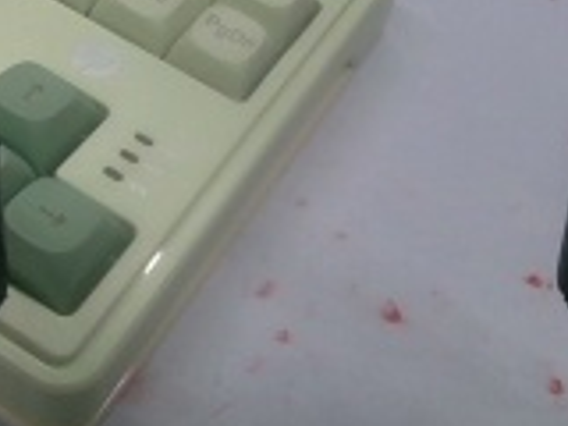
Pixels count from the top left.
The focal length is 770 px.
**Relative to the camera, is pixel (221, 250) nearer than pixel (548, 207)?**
yes

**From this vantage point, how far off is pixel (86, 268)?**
Pixel (86, 268) has a depth from the camera of 122 mm.

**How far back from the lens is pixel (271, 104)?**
Relative to the camera, pixel (271, 104) sits at a depth of 157 mm.

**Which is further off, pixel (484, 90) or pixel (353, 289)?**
For pixel (484, 90) versus pixel (353, 289), the deeper object is pixel (484, 90).

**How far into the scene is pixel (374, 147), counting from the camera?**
Pixel (374, 147) is at a depth of 198 mm.

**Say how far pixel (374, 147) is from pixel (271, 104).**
The vector from pixel (374, 147) to pixel (271, 104) has a length of 48 mm.

